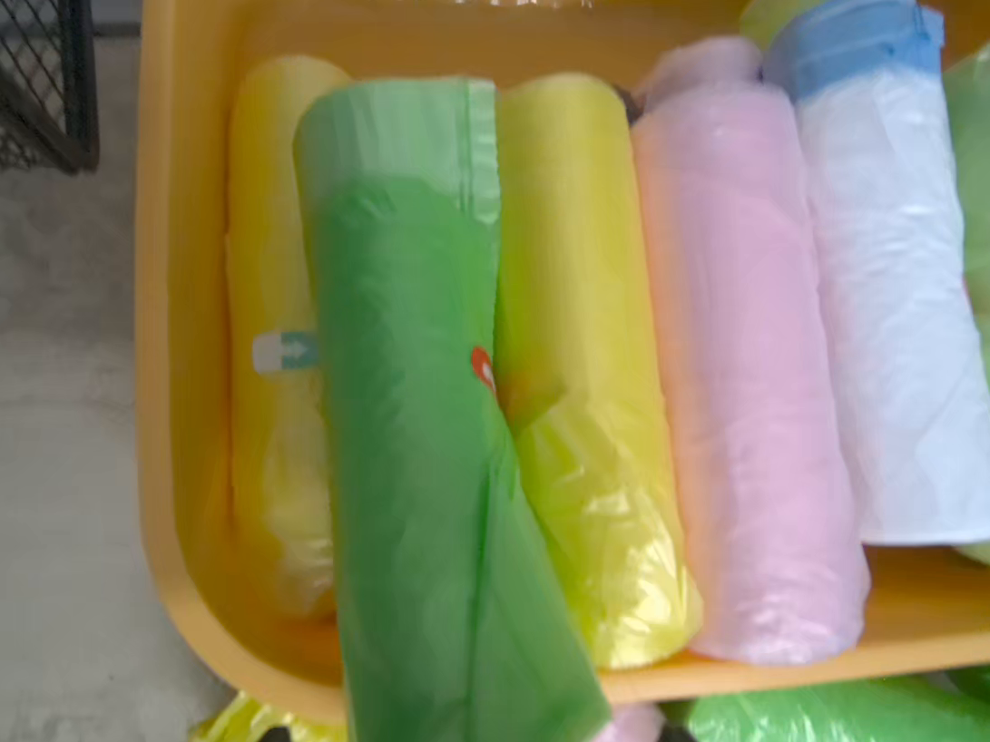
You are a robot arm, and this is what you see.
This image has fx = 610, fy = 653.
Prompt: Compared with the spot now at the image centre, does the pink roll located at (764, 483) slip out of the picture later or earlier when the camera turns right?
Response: later

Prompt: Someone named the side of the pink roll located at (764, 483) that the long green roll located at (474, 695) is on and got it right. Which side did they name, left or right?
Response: left

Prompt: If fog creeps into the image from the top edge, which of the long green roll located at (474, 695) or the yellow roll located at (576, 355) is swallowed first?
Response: the yellow roll

